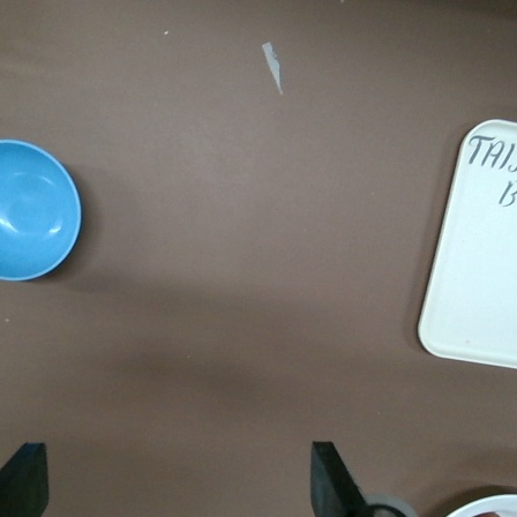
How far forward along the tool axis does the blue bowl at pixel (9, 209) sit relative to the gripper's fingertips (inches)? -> About 12.3 inches.
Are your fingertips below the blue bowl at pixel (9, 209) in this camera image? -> Yes.
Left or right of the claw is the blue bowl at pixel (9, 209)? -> I'd say left.
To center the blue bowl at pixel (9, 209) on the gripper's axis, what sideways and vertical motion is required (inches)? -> It's 7.8 inches to the left and 4.4 inches up.
